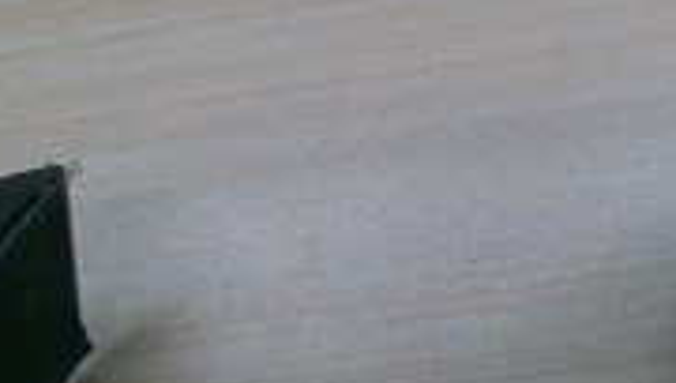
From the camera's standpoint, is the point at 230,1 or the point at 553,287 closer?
the point at 553,287

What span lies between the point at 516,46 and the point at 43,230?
0.076 metres

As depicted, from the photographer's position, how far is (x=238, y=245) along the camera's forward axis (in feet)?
0.375

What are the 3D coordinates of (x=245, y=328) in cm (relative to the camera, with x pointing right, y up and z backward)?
(-1.2, -1.8, -10.9)

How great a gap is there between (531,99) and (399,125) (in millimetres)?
20

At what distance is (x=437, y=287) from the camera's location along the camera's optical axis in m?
0.109

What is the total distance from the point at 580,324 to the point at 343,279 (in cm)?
3.1

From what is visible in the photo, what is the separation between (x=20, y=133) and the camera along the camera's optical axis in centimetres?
12.5

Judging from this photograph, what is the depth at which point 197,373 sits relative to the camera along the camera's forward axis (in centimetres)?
10.7

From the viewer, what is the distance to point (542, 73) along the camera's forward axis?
0.123 metres

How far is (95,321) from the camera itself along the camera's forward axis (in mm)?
111

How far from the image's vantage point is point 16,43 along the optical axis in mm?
133

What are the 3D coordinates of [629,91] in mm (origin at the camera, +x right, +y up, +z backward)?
(43, 15, -121)

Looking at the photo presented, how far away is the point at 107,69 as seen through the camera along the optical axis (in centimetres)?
13.0

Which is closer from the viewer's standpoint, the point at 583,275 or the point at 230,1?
the point at 583,275

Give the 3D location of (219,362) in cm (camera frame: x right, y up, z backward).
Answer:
(-1.5, -2.2, -10.7)

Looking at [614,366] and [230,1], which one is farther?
[230,1]

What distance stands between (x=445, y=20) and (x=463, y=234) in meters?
0.037

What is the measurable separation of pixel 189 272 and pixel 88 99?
1.36 inches

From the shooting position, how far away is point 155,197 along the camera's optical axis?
0.119 meters

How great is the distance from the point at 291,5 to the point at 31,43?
4.3 cm
